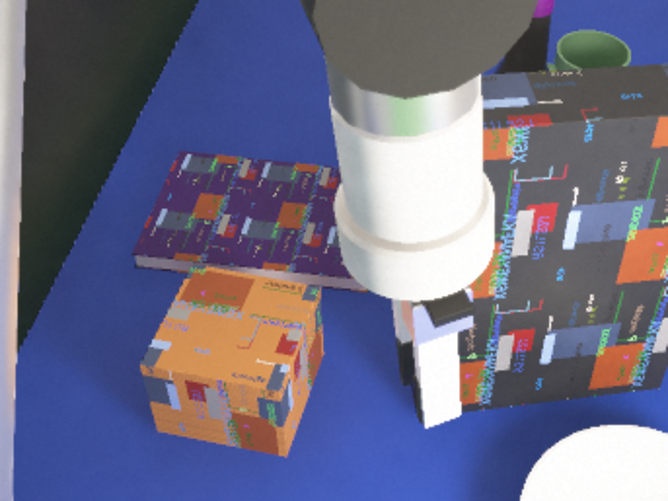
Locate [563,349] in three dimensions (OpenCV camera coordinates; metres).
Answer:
(0.175, 0.076, 0.731)

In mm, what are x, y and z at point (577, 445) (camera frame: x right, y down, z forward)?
(181, 145, 713)

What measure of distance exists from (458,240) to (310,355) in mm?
362

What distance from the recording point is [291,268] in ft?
2.850

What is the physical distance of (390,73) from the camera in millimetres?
340

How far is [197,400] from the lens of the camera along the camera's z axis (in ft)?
2.395

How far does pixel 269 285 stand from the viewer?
76.3cm

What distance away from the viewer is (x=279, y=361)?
2.335 ft

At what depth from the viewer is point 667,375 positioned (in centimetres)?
79.3

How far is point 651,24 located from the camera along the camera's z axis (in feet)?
3.808

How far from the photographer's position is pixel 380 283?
0.446 m
